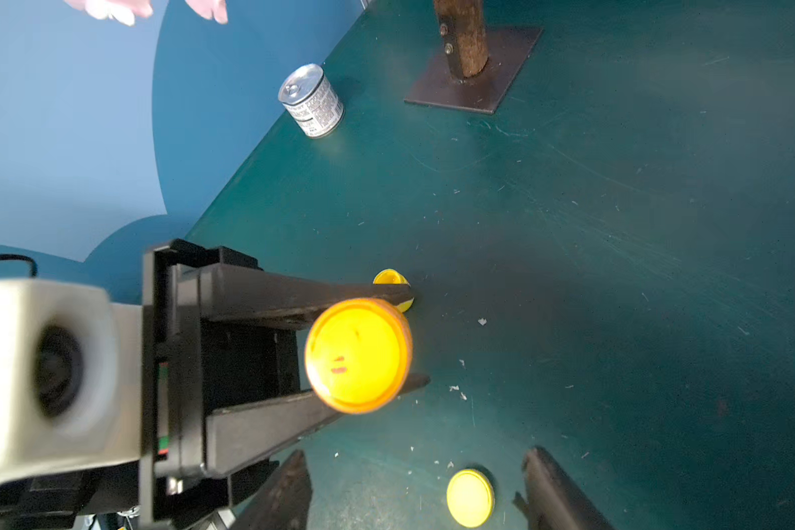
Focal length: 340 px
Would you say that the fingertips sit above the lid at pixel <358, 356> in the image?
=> No.
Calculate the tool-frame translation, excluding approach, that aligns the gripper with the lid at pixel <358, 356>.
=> Shift 1.6 cm left and 2.4 cm up.
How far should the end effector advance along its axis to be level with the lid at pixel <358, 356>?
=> About 2.0 cm.
